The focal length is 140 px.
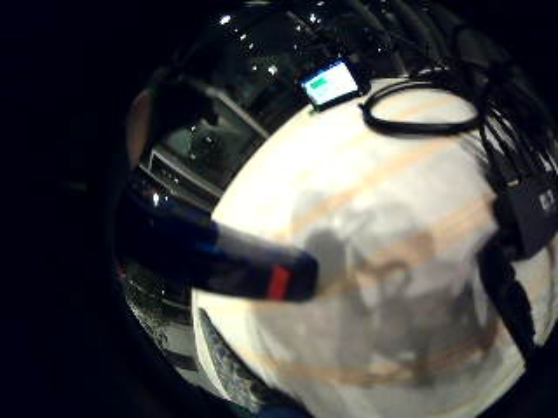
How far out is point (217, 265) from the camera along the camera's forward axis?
0.170 feet

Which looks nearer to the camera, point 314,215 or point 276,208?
point 314,215

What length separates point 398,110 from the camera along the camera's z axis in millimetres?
147

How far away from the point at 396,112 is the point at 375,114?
3.2cm

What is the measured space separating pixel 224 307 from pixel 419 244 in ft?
0.909

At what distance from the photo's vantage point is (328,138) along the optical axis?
205 mm

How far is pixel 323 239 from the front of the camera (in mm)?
121

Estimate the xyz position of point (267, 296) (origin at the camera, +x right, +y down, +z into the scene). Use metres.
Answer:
(-0.037, 0.054, 0.074)

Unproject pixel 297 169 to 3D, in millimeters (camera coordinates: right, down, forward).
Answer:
(-45, -62, 207)

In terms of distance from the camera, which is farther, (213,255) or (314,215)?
(314,215)

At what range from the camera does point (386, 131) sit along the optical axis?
5.58 inches

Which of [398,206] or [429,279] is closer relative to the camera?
[429,279]

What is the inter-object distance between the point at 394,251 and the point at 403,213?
0.093 ft

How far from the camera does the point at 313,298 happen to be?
99 mm

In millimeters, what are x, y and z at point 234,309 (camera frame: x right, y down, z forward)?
(-129, 137, 139)

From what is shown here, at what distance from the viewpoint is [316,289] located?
0.101m

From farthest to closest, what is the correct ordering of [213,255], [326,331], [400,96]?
[400,96], [326,331], [213,255]

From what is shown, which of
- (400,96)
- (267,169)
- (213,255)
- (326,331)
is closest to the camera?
(213,255)

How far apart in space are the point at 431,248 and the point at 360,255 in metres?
0.050

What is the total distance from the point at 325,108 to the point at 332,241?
0.303 meters

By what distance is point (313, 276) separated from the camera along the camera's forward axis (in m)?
0.098

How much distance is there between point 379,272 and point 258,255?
2.95 inches

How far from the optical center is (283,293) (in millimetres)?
81
